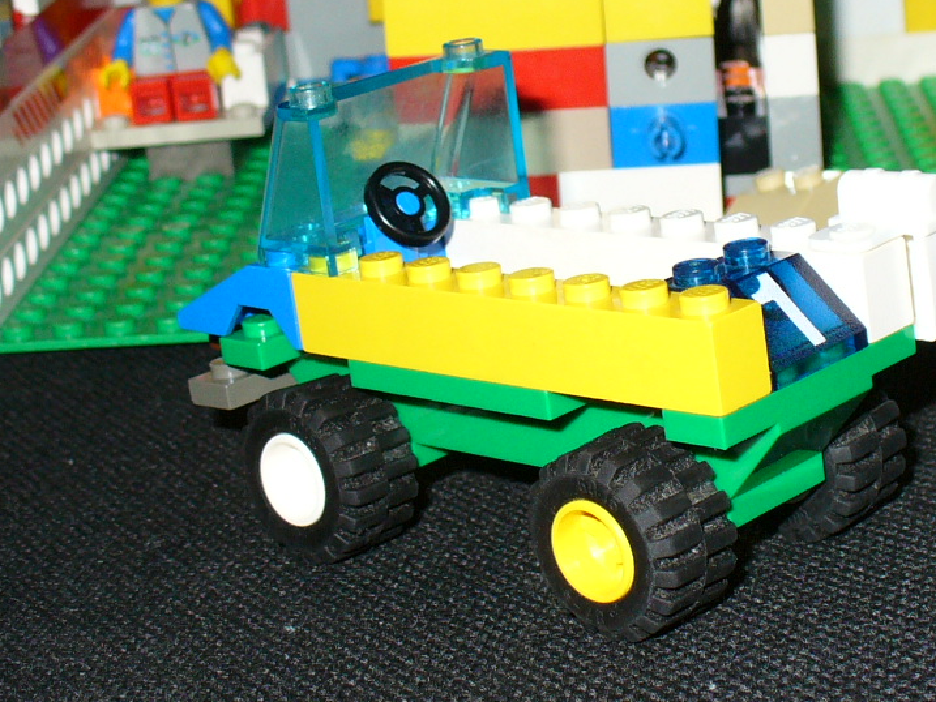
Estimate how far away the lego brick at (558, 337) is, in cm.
24.0
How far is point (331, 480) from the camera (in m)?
0.26
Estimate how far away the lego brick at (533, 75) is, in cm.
33.6
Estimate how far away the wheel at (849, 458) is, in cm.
25.2
